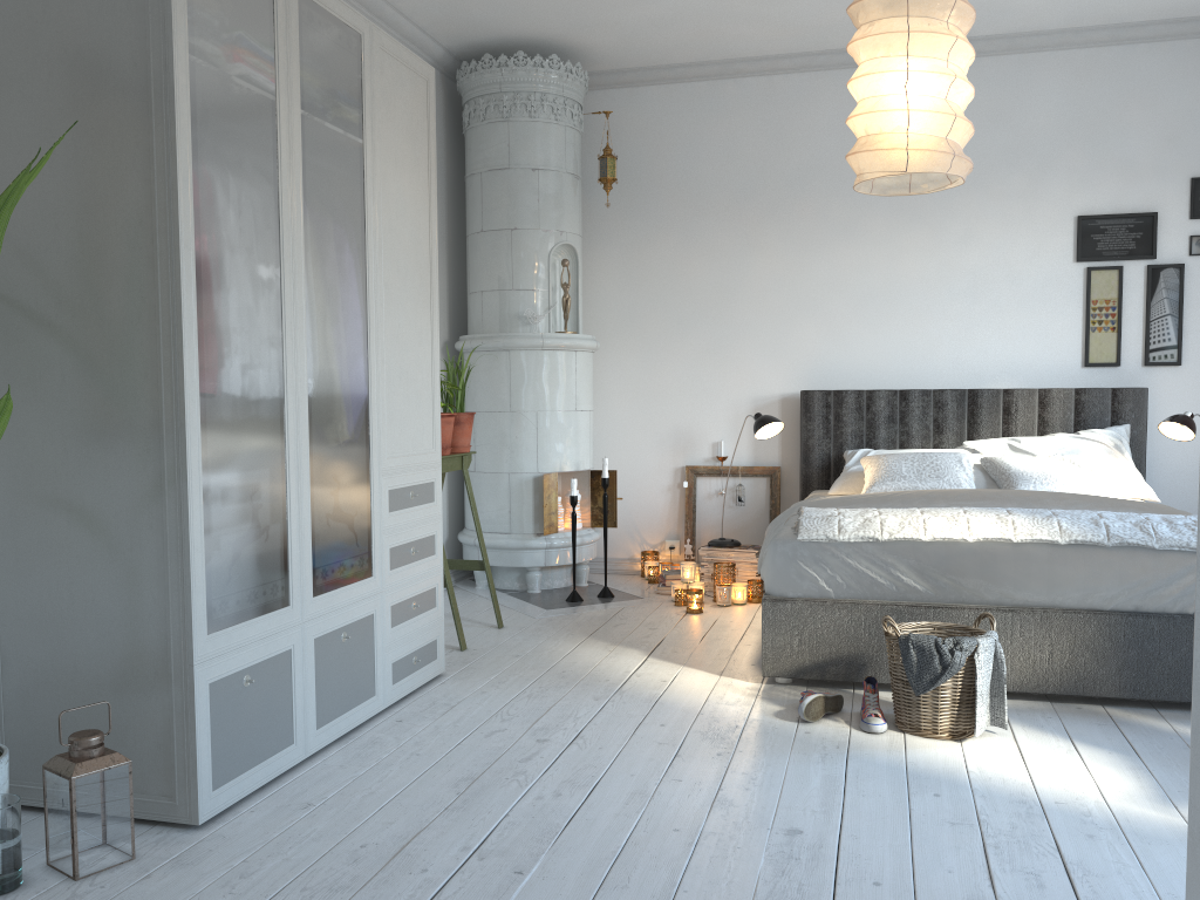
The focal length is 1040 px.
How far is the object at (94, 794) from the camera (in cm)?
226.9
